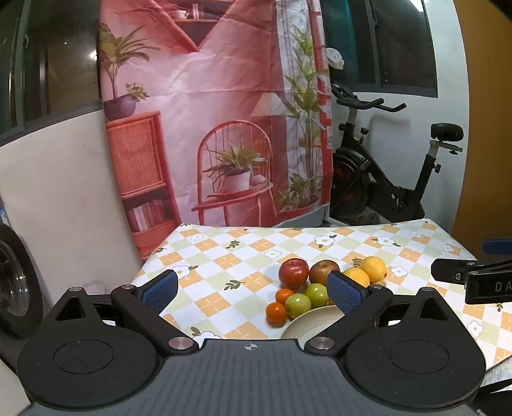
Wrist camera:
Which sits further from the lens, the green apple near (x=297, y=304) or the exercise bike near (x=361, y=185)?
the exercise bike

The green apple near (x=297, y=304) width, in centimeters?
4.5 centimeters

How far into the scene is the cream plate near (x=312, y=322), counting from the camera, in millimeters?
379 millimeters

